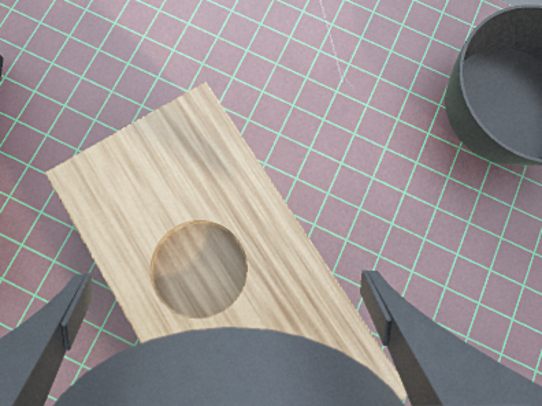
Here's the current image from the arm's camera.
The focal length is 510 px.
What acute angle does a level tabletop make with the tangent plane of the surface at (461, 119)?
77°
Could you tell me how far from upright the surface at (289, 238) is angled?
90°
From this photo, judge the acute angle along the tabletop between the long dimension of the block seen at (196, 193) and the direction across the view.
57°
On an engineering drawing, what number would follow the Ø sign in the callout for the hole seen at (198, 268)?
3.0 centimetres
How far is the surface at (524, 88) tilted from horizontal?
0°
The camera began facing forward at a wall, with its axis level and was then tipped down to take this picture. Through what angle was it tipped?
79°
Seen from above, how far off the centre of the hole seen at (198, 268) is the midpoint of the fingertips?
1.0 centimetres
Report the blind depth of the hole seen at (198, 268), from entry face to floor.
1.0 centimetres
